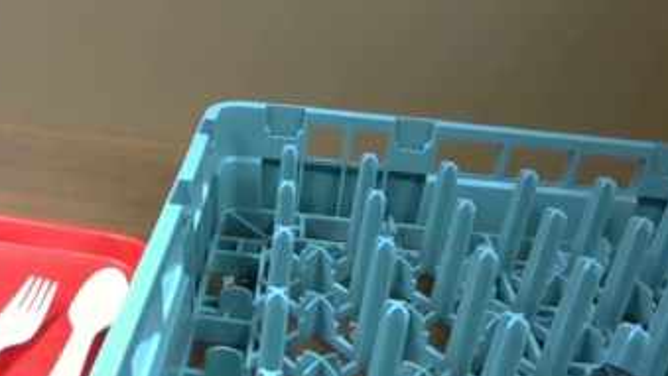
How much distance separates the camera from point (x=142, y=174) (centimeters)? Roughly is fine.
56
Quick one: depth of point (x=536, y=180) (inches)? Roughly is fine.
17
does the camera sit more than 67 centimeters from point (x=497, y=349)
no
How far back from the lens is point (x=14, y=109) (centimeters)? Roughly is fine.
61
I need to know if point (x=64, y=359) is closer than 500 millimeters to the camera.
yes
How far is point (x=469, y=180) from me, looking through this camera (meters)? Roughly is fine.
0.46
